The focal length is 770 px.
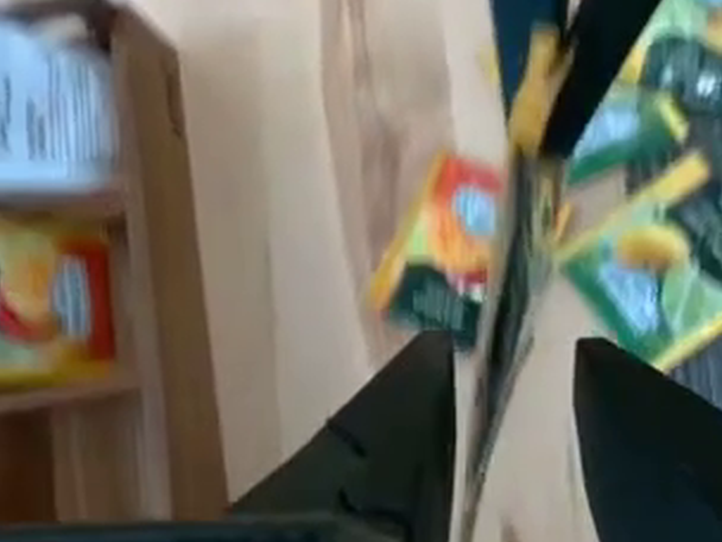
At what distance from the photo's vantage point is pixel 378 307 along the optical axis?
13.20 inches

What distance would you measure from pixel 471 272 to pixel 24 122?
0.19 metres

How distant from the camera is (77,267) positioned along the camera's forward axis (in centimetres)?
34.8

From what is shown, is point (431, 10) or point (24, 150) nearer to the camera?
point (24, 150)

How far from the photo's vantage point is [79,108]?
0.34 meters

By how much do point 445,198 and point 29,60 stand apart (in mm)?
182

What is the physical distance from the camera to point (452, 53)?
349 millimetres

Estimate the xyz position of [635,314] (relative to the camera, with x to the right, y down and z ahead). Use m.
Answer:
(0.113, 0.018, 0.307)

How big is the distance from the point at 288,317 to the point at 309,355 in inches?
0.77

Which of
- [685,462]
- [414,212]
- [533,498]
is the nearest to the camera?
[685,462]

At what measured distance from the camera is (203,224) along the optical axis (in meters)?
0.36

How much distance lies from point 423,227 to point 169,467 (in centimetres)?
13.9

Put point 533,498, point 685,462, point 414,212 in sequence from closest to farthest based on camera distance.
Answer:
1. point 685,462
2. point 533,498
3. point 414,212

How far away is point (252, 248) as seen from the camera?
1.166 feet

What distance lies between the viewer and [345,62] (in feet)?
1.18

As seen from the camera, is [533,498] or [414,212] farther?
[414,212]

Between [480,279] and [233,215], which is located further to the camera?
[233,215]

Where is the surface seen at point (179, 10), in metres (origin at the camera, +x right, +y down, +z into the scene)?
(-0.089, -0.129, 0.386)

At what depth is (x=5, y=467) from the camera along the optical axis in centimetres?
33.1

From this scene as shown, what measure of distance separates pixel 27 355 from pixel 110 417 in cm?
4.8

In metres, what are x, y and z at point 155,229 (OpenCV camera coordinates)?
(-0.086, -0.018, 0.340)

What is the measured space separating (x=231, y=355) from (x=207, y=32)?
0.516 ft

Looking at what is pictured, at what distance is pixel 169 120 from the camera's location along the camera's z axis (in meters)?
0.36
